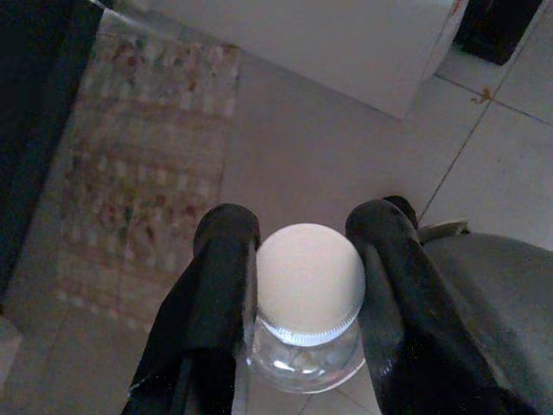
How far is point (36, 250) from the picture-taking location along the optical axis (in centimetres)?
84.3

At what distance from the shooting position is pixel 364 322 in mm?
86

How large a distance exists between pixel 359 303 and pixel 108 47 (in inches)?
33.49

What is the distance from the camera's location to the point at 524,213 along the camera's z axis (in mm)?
535

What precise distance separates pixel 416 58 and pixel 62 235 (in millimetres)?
833

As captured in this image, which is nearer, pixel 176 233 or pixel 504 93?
pixel 504 93

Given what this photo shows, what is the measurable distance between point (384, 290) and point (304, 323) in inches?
0.77

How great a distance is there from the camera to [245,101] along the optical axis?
65.8 centimetres

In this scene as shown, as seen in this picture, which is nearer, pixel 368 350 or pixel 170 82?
pixel 368 350

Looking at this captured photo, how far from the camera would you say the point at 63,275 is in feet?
2.692

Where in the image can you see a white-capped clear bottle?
(308, 298)

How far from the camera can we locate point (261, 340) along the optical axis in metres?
0.091

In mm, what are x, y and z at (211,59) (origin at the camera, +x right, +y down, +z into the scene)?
(-129, -281, 674)

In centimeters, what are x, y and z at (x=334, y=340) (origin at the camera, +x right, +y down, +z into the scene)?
(1.4, 3.3, 8.6)

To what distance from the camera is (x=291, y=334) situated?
0.078 metres

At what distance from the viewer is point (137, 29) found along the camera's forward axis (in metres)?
0.724

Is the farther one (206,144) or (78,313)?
(78,313)

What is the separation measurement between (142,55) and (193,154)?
9.45 inches
